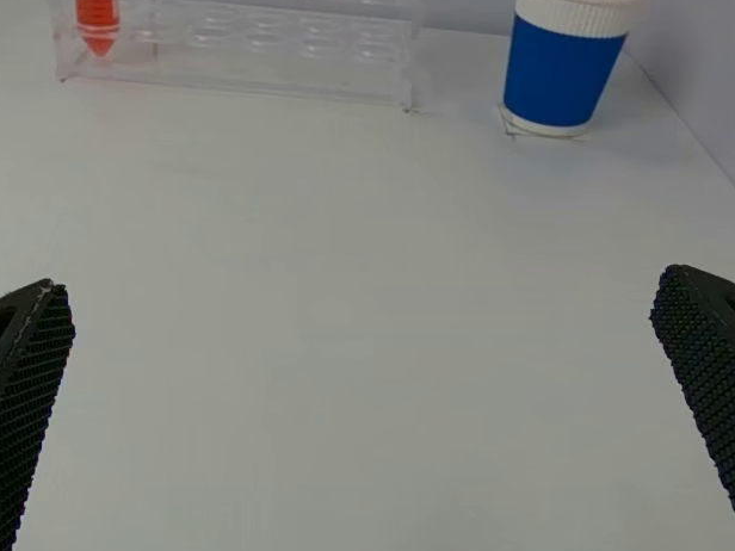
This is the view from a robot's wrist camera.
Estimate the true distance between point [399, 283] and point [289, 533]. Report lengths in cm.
15.1 centimetres
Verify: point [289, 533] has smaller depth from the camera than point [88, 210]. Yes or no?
Yes
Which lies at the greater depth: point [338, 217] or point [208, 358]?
Point [338, 217]
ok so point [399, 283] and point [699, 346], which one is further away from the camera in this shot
Point [399, 283]
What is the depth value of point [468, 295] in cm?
36.8 centimetres
